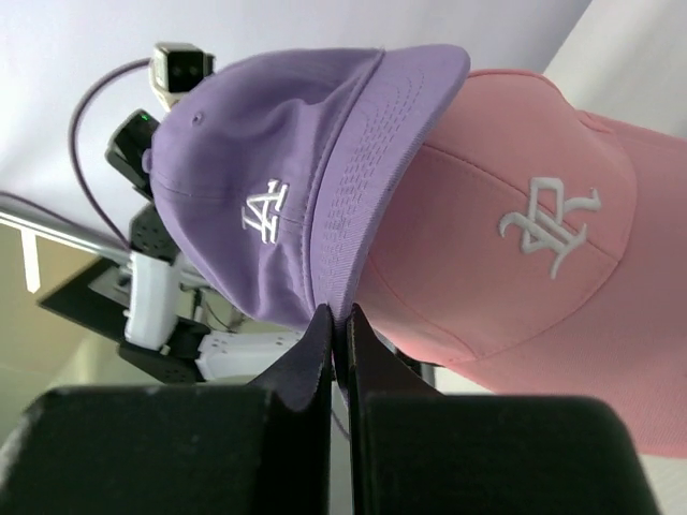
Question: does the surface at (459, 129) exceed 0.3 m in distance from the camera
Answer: No

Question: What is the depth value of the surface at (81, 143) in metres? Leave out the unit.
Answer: 0.816

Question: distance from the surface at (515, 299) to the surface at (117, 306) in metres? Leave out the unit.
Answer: 0.976

